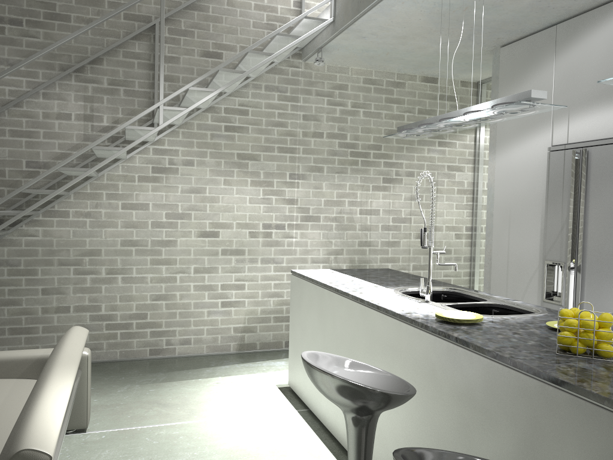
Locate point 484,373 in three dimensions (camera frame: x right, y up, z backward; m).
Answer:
(0.67, -0.54, -2.01)

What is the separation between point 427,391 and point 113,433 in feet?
7.08

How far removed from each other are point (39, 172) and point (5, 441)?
2.91 meters

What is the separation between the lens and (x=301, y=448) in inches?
130

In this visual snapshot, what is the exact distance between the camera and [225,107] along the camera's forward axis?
5233 mm

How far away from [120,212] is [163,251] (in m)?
0.54

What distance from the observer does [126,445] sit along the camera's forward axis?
3.28 meters

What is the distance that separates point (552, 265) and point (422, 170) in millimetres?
2106

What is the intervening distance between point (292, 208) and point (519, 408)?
153 inches

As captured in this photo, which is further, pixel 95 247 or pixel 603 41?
pixel 95 247

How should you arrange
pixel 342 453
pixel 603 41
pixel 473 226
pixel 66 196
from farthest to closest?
pixel 473 226 → pixel 66 196 → pixel 603 41 → pixel 342 453

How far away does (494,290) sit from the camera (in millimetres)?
4839

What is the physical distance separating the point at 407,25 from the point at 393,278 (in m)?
2.08

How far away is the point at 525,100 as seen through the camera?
2780mm

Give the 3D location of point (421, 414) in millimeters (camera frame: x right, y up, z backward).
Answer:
(527, -841, -2426)

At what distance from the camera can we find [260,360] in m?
5.15

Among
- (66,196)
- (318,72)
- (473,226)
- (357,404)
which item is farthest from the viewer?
(473,226)

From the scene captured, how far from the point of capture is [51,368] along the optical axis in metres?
2.49

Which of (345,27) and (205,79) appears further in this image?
(205,79)

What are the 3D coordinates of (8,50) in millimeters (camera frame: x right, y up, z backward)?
(-2586, 1562, -4610)

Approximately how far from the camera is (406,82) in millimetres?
5857

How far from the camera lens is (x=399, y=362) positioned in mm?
2627
